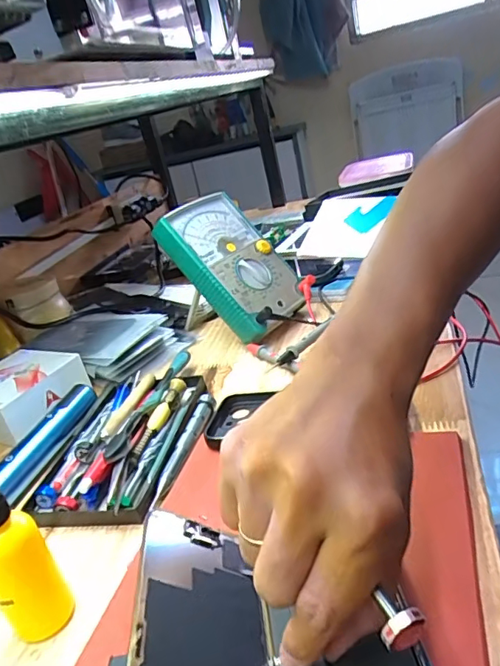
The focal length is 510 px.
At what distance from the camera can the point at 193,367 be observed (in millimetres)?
549

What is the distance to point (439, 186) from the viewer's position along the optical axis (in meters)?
0.33

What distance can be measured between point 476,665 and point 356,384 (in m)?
0.13

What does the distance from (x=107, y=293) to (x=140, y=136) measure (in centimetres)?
195.0

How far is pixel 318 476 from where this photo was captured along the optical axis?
188 millimetres

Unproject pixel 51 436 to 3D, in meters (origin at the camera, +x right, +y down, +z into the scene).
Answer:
(-0.174, 0.091, 0.451)

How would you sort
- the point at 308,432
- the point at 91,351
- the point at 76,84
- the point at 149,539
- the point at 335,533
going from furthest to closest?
the point at 91,351 > the point at 76,84 > the point at 149,539 > the point at 308,432 > the point at 335,533

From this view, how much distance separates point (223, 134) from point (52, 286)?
2035 millimetres

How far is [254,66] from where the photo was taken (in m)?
0.95

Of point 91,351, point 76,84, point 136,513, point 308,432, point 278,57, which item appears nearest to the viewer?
point 308,432

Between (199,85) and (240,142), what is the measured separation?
1.67 meters

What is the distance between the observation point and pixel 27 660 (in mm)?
278

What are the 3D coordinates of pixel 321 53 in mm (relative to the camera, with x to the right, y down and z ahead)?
(343, -1347, 2472)

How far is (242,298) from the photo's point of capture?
1.786 feet

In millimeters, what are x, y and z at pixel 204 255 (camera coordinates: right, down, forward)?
(-49, -84, 556)

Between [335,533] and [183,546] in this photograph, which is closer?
[335,533]

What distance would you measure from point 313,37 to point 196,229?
2292 millimetres

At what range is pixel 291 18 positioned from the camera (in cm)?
227.3

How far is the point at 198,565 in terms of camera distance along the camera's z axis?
25.4 centimetres

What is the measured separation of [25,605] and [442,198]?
33.7cm

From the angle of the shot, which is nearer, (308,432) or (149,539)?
(308,432)

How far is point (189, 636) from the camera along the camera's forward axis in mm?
217
